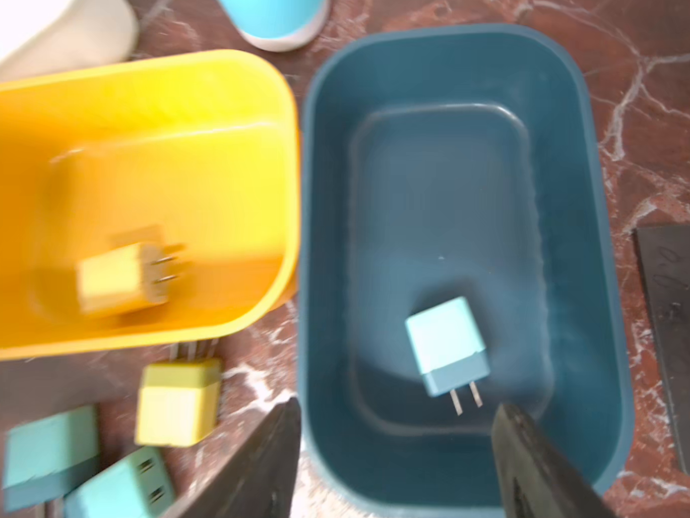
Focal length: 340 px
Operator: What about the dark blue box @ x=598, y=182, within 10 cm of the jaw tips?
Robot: No.
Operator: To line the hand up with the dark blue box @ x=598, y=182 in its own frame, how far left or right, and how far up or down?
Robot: Right by 10.7 cm; up by 2.5 cm.
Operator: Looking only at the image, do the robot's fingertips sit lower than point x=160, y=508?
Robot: No.
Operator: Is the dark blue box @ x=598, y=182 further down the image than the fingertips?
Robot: No.
